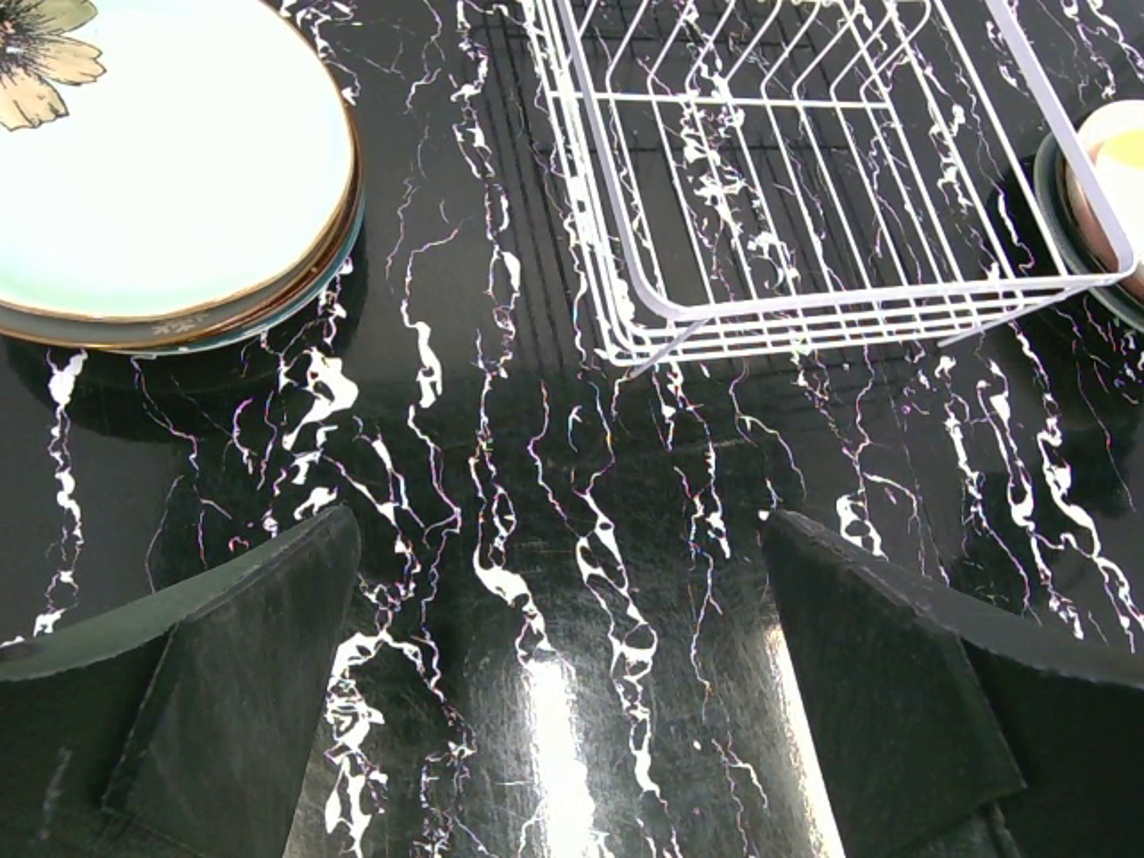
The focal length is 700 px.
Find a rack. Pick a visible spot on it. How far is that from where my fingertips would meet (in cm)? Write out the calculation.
Where the fingertips would meet: at (565, 526), depth ≈ 14.9 cm
Rack: at (780, 177), depth ≈ 50.5 cm
Ahead = object depth − fingertip depth = 50.5 − 14.9 = 35.6 cm
Right of the fingertips ≈ 15.2 cm
Down from the fingertips ≈ -20.7 cm
Straight-line distance = √(ahead² + right² + down²) = √(35.6² + 15.2² + (-20.7)²) = 43.9 cm
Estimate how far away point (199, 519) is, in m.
0.335
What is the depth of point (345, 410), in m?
0.370
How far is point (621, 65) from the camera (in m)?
0.505
